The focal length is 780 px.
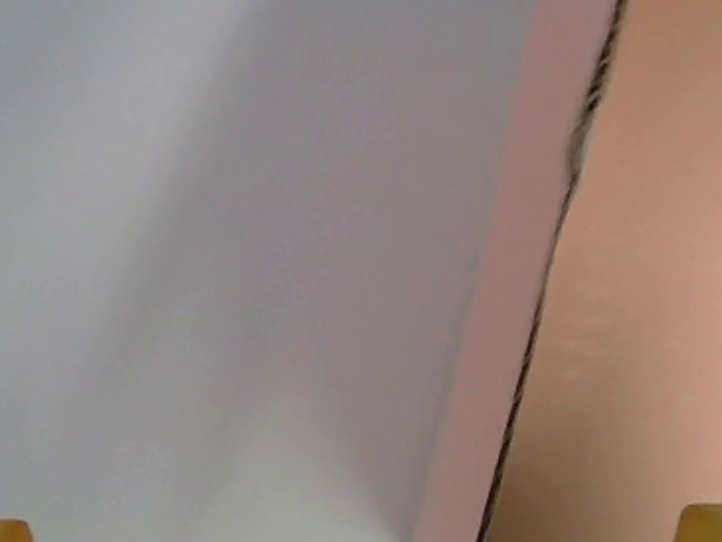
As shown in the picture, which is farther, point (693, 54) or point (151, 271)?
point (151, 271)

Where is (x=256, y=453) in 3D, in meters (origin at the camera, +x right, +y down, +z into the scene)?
(-0.032, 0.056, 0.236)

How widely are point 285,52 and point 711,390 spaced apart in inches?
6.61

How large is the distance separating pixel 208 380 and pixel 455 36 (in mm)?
131

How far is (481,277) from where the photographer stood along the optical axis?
220 millimetres

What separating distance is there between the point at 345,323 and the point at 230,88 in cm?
8.4

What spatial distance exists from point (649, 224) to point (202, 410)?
0.156m

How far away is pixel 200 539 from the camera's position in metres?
0.236

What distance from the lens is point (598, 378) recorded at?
0.125 metres

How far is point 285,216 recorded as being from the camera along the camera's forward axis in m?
0.241

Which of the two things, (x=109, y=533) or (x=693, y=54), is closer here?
(x=693, y=54)

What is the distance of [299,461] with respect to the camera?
0.235 meters

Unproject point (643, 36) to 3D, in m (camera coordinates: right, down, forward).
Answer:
(0.045, -0.038, 0.126)

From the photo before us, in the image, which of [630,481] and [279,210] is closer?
[630,481]

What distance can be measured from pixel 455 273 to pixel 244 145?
0.255ft

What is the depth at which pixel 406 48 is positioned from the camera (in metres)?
0.241

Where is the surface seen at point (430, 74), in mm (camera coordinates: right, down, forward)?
(21, -60, 239)

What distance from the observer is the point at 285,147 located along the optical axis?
0.796 feet

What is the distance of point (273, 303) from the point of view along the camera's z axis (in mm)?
239

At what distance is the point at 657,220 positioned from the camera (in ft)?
0.419

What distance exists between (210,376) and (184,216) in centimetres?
5.1
